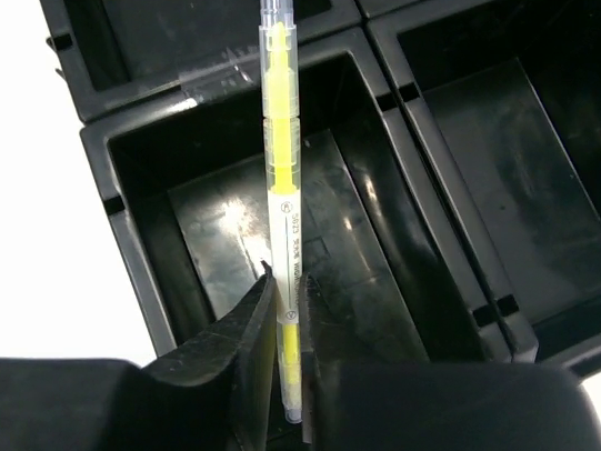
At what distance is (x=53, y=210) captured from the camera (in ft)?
0.784

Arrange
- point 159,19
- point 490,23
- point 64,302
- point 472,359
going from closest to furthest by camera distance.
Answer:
point 472,359 < point 490,23 < point 64,302 < point 159,19

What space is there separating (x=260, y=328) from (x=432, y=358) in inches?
5.81

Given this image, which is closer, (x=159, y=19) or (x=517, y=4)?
(x=517, y=4)

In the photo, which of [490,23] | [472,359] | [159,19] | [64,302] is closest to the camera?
[472,359]

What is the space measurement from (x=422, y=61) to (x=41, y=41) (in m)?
0.218

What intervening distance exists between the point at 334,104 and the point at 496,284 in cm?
11.3

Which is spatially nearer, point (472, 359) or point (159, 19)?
point (472, 359)

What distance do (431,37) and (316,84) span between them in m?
0.054

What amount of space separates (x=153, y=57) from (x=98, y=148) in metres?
0.112

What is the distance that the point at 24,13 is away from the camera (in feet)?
0.848

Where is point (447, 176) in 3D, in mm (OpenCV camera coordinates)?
(55, -18, 162)

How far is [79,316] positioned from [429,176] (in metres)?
0.190

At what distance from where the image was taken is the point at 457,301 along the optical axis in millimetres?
162

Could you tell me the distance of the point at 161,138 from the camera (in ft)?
0.588

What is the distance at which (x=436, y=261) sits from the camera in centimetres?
16.6

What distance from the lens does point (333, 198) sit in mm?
239

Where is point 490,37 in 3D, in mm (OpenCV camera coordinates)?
(93, -92, 211)

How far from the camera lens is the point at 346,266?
0.233m

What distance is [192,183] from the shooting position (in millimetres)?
239

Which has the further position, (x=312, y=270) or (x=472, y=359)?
(x=312, y=270)

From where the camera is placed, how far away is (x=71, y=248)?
0.773 ft

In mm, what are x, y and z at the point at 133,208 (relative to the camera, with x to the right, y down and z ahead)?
(-63, -6, 165)
